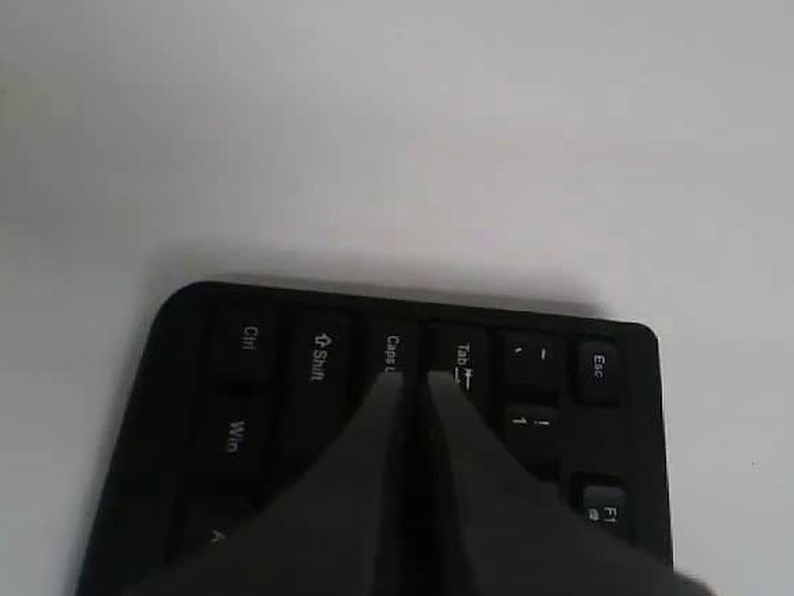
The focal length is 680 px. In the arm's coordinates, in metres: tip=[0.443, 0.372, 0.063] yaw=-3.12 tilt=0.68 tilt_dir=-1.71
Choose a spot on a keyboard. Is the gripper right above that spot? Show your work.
Keyboard: at (254, 377)
Where the gripper would land: (369, 468)
Offset right in the picture: about -0.032 m
Offset up in the picture: about 0.021 m
Picture right, in the arm's axes = (cos(yaw), sin(yaw)) = (cos(-3.12), sin(-3.12)) = (-1.000, -0.022)
Picture up, in the arm's axes = (-sin(yaw), cos(yaw)) = (0.022, -1.000)
Move = offset right * picture right + offset up * picture up = -0.032 * (-1.000, -0.022) + 0.021 * (0.022, -1.000) = (0.032, -0.020) m
New position = tip + move = (0.443, 0.372) + (0.032, -0.020) = (0.475, 0.352) m
Distance to move = sqrt(0.032^2 + (-0.020)^2) = 0.038 m
Lined up (within 0.02 m)? 0.038 >= 0.02, so no
